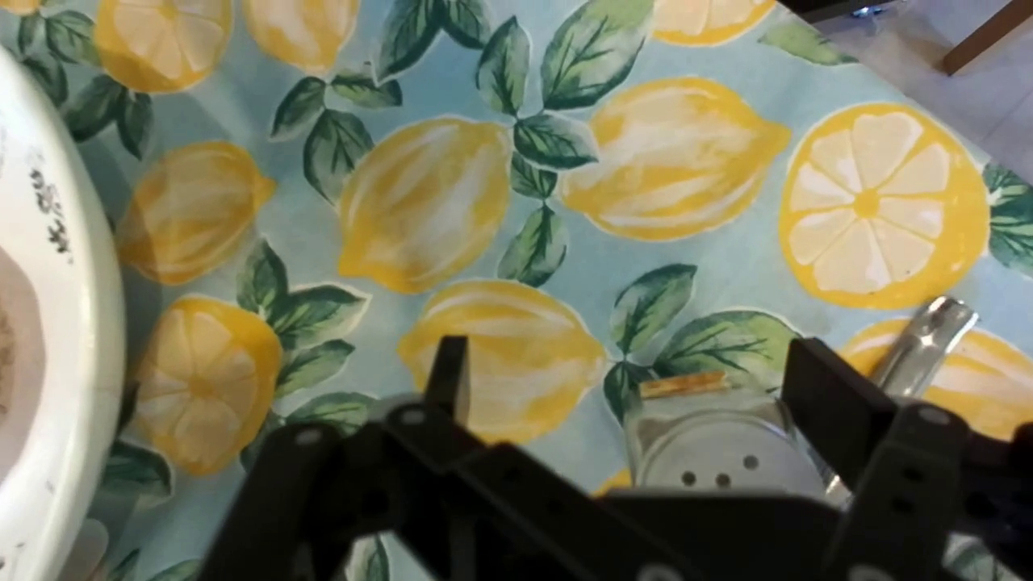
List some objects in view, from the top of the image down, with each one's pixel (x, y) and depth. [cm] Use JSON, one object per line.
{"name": "white plate", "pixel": [62, 337], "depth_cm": 26.9}
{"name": "silver metal utensil", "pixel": [912, 362], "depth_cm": 21.5}
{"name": "glass salt shaker", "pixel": [701, 432], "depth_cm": 13.1}

